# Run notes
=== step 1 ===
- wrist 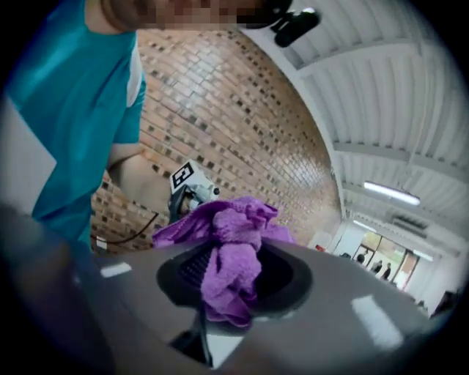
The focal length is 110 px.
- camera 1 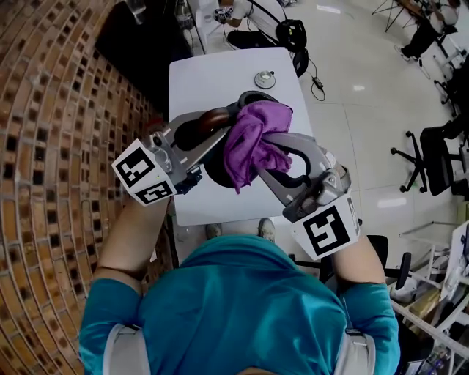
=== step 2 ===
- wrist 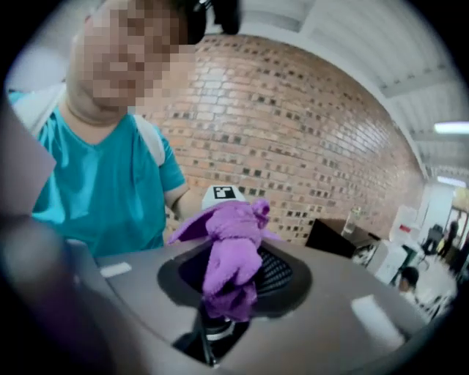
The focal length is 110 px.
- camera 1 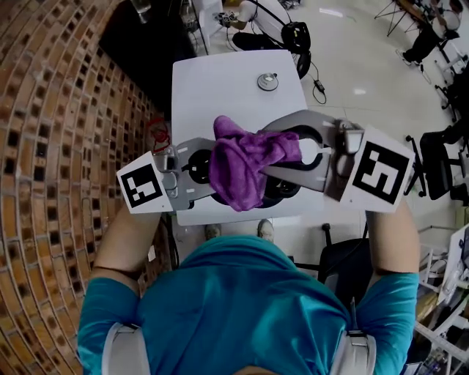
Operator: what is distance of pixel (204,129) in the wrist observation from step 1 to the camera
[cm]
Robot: It's roughly 62.8cm from the lens.
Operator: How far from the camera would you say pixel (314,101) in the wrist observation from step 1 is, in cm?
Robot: Looks like 123.6cm.
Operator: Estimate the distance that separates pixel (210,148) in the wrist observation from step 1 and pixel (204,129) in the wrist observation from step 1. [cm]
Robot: Around 12.1cm.
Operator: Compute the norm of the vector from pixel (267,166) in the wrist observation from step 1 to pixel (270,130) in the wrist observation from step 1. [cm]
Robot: It comes to 30.0cm.
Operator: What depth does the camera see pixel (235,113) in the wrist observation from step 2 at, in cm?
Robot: Pixel (235,113) in the wrist observation from step 2 sits about 64.2cm away.
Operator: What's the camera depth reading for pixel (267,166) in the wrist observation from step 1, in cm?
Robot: Roughly 91.7cm from the viewpoint.
